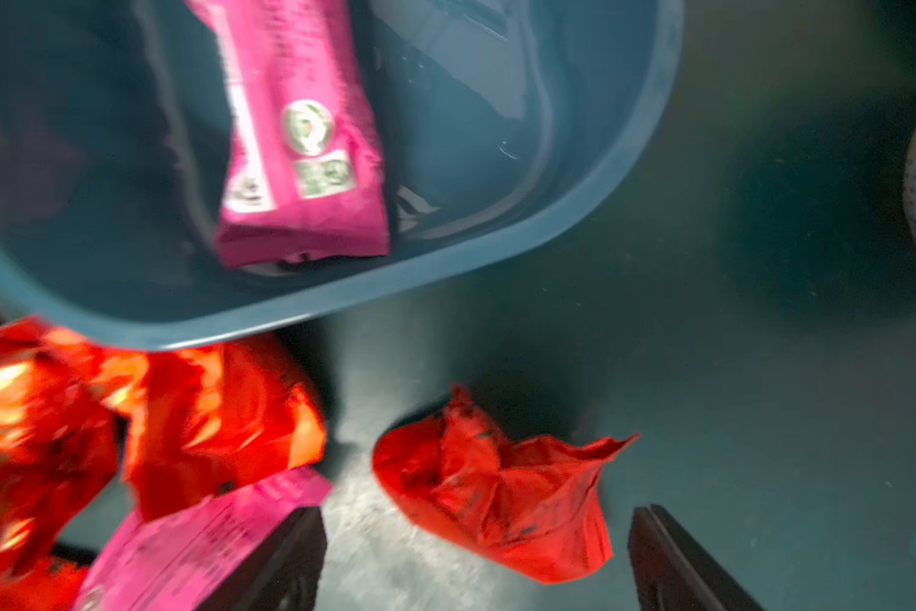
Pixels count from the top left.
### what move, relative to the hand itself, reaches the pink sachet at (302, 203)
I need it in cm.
Left 5.2 cm / up 5.9 cm / forward 6.3 cm

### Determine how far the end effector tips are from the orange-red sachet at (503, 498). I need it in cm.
1.8 cm

